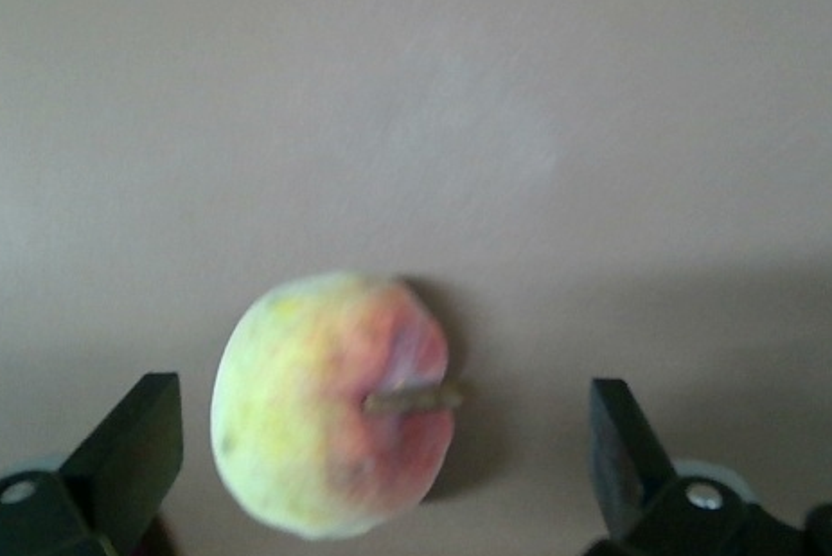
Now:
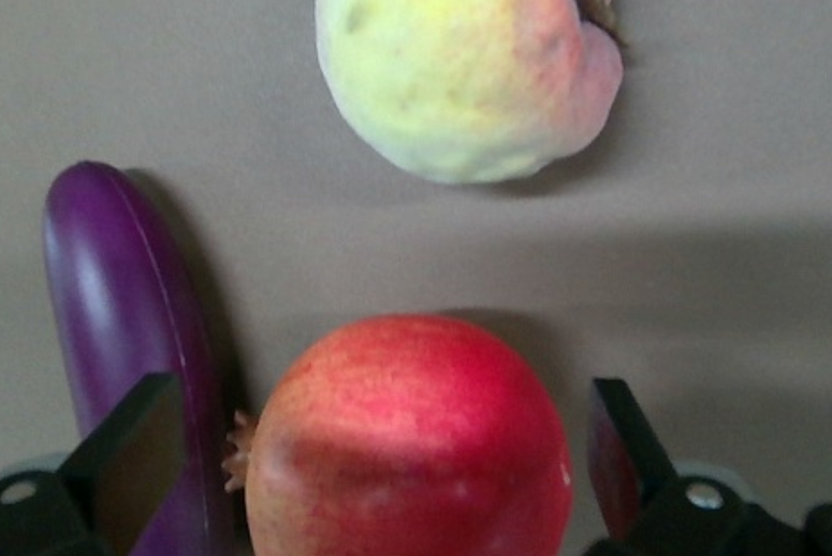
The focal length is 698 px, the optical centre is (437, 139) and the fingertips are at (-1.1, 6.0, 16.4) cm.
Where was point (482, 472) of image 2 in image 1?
out of view
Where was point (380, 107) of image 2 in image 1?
[251, 503]
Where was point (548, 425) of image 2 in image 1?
out of view
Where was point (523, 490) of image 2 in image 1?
out of view
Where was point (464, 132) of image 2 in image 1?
[308, 525]
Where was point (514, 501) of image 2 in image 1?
out of view
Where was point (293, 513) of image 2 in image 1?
out of view
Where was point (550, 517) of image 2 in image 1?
out of view
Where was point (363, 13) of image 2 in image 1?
[231, 441]
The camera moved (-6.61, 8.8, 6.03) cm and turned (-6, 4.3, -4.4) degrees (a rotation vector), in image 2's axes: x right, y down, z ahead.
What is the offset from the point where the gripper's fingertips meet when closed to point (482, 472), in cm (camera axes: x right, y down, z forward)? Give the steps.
Same point in image 1: out of view, so can't triangulate
Estimated depth ~ 15.0 cm
Right of the camera = (x - centre x) * depth / focal length = (482 - 437) * 15.0 / 698 = 1.0 cm
Down from the camera = (y - centre y) * depth / focal length = (472 - 139) * 15.0 / 698 = 7.2 cm
From the fingertips = (right, down, depth) - fingertips = (1.0, 7.2, 15.0) - (-1.1, 6.0, 16.4) = (2.1, 1.2, -1.4) cm
Between the fingers? maybe
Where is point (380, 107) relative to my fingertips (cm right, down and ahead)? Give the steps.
Same point in image 1: (251, 503)
Lens distortion: small
With the camera's turn undone = (251, 503) rotated by (6, -4.3, 4.4) degrees = (179, 405)
Parallax in y = 405 - 107 = 298 px
Pixels from centre = 405 - 139 = 266 px
Depth = (focal length * move down - pixels from centre * move ahead) / parallax = (698 * 8.8 - 266 * 6.03) / 298 = (6142.4 - 1603.98) / 298 = 4538.42 / 298 = 15.2 cm
Right of the camera = (x - centre x) * depth / focal length = (380 - 437) * 15.2 / 698 = -1.2 cm
Down from the camera = (y - centre y) * depth / focal length = (107 - 139) * 15.2 / 698 = -0.7 cm
From the fingertips = (right, down, depth) - fingertips = (-1.2, -0.7, 15.2) - (-1.1, 6.0, 16.4) = (-0.1, -6.7, -1.2) cm
Between the fingers? no
